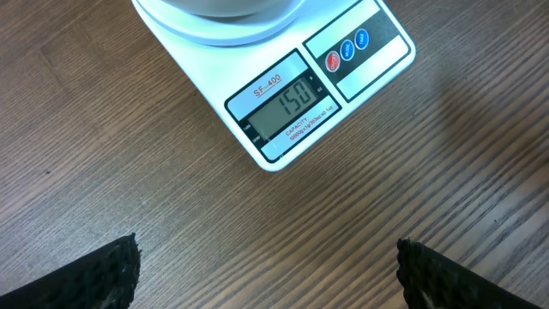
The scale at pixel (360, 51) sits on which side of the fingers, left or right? right
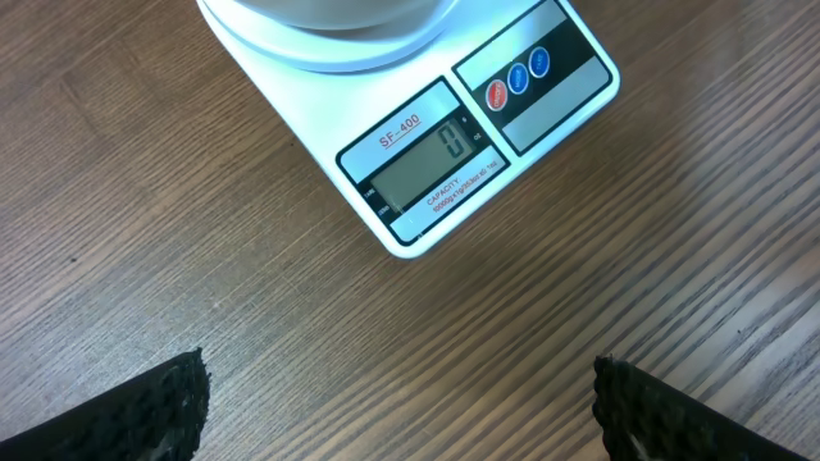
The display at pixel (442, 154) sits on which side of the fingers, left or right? right
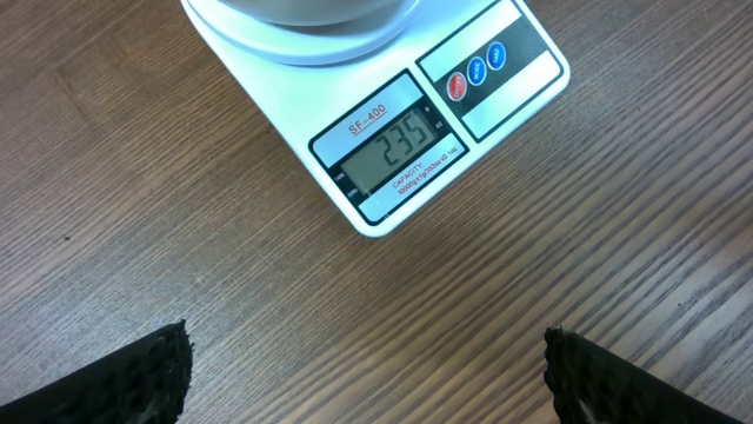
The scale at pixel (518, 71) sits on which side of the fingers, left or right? right
